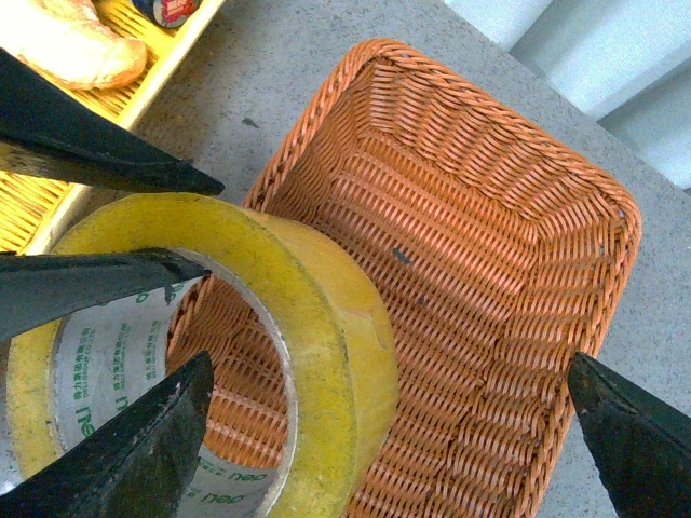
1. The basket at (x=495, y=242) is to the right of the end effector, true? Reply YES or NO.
YES
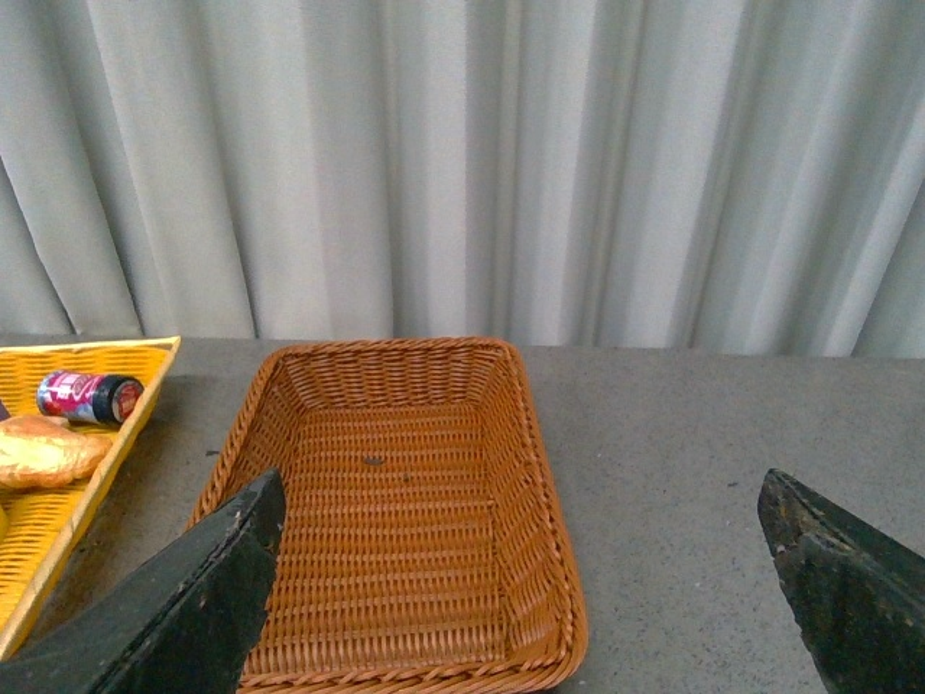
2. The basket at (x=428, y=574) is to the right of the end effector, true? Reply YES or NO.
NO
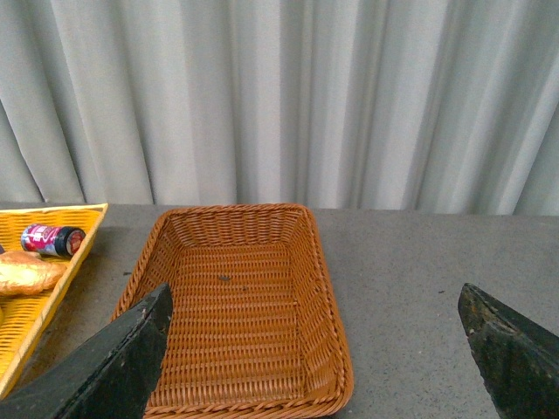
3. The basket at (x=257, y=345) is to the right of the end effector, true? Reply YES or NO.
NO
